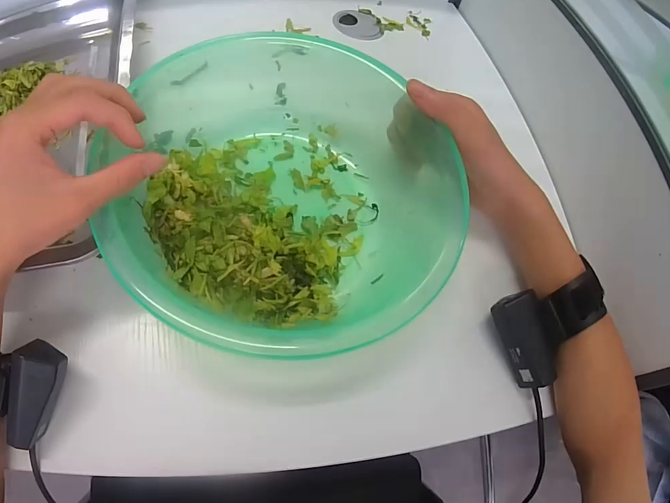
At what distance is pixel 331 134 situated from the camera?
0.334 meters

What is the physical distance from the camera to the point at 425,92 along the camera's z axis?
0.263 metres

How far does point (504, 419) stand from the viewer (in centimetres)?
27.8

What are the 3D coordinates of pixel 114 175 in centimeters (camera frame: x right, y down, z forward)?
(-11.1, -4.2, 19.0)

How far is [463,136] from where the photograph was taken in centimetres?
26.3

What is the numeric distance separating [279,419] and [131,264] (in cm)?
13.3

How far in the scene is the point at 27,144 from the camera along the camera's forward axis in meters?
0.157

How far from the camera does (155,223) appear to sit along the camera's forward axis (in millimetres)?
261

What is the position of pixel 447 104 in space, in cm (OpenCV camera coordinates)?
(8.0, -9.7, 26.0)

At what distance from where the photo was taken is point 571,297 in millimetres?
266

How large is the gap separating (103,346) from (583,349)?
1.109ft

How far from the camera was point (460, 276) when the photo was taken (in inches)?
12.16

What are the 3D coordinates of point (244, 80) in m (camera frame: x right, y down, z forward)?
(-0.075, -0.159, 0.353)

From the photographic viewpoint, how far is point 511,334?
0.280 meters

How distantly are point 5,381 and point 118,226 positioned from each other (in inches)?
4.69

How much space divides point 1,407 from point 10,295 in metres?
0.103
